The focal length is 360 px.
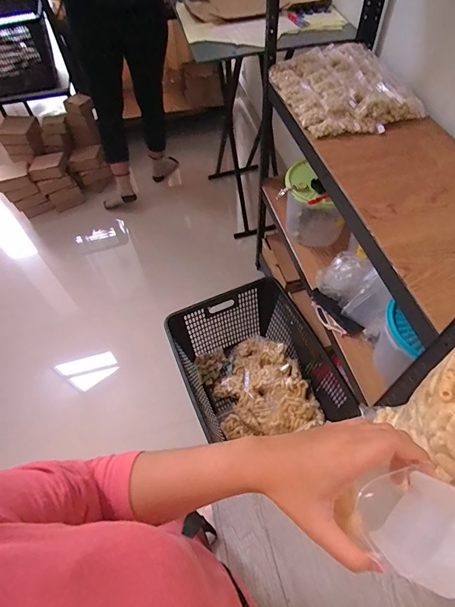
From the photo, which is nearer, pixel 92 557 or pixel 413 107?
pixel 92 557

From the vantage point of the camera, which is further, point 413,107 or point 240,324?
point 240,324

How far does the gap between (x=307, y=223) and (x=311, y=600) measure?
3.261ft

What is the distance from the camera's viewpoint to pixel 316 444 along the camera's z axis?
283 mm

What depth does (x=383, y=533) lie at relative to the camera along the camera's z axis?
253 mm

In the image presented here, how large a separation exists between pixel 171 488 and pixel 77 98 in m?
2.37

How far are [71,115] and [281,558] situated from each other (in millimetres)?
2395

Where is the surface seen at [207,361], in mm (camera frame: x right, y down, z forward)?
(-81, 235, 1440)

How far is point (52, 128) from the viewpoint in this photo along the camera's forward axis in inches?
79.41

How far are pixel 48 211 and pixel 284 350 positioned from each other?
5.637 feet

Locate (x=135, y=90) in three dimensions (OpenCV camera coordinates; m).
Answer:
(-0.518, -1.196, 1.997)

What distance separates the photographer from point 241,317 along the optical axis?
141.2 cm

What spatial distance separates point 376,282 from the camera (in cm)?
85.3

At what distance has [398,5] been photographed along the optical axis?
3.024 ft

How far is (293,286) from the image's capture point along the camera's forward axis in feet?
4.67

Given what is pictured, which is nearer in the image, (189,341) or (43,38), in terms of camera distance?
(189,341)

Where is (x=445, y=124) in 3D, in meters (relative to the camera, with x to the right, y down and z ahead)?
(0.517, -0.426, 0.844)

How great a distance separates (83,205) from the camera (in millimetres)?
2202

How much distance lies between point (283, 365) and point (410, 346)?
657mm

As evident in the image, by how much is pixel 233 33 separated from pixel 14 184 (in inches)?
56.30

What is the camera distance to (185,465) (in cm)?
32.0

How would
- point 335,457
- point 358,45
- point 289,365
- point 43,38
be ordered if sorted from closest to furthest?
point 335,457, point 358,45, point 289,365, point 43,38

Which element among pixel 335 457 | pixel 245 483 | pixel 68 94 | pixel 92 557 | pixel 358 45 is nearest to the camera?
pixel 92 557
